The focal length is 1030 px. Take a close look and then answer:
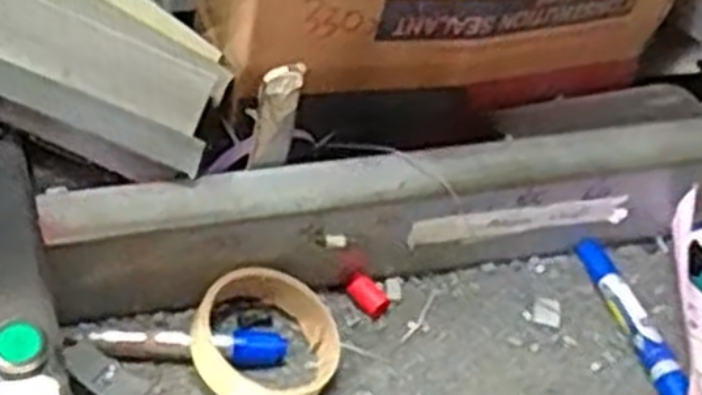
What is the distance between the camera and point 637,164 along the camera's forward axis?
67.6 centimetres

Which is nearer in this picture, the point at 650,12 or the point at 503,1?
the point at 503,1

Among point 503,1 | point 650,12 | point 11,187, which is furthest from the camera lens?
point 650,12

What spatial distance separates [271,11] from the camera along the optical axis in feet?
2.010

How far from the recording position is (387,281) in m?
0.672

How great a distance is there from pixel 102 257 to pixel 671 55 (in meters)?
0.478

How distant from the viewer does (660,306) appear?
2.283ft

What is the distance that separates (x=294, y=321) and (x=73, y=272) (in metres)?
0.139

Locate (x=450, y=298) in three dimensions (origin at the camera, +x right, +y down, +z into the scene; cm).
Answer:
(6.3, 6.5, 67.4)

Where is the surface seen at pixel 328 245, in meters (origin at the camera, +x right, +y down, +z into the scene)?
(-0.014, 0.029, 0.627)

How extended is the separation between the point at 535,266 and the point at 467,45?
0.155 meters

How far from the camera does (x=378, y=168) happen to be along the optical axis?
0.631 metres

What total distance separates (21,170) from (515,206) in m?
0.306

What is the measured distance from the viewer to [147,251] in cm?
58.7

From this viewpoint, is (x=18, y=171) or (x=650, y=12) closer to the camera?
(x=18, y=171)

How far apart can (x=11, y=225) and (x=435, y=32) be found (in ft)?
0.957

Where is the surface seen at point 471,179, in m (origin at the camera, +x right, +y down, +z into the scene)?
(0.073, -0.011, 0.644)

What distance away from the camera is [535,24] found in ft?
2.258

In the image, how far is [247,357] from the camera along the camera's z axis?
601 mm

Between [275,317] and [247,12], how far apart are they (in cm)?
18.7

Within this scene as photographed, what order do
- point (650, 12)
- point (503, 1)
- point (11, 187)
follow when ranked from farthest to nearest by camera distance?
point (650, 12) > point (503, 1) > point (11, 187)

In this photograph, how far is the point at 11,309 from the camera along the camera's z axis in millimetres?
508
